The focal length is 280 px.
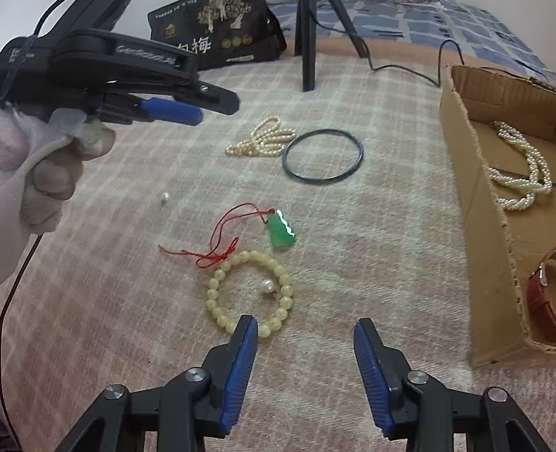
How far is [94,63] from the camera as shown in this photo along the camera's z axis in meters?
0.100

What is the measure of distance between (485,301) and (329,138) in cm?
19.4

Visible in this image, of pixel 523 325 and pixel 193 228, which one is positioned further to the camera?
pixel 193 228

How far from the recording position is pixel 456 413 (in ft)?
0.182

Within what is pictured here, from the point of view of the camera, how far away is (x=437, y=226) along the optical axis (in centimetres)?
17.6

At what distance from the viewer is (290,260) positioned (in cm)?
18.7

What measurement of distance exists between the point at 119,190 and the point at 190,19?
1.071ft

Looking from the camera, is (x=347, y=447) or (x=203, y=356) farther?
(x=203, y=356)

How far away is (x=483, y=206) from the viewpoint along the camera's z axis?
12.6 cm

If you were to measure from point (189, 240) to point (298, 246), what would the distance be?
0.287 ft

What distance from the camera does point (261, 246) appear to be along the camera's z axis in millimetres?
199

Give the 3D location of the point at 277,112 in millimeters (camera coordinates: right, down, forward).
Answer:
(-2, -126, 295)

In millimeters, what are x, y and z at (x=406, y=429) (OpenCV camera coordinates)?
(35, 56, 56)

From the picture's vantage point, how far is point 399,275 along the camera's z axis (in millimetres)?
163

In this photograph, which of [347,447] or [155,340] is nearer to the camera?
[347,447]

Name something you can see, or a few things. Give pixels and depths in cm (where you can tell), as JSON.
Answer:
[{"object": "yellow bead bracelet", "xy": [214, 297]}, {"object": "small pearl earring", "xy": [269, 286], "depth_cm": 17.4}, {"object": "pearl necklace", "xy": [533, 189]}, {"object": "cardboard box", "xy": [487, 224], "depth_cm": 12.1}, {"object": "green pendant", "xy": [283, 231], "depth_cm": 19.8}, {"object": "red cord", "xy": [227, 247]}]

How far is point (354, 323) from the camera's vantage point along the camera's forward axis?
0.154 m

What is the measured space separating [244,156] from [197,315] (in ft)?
0.498
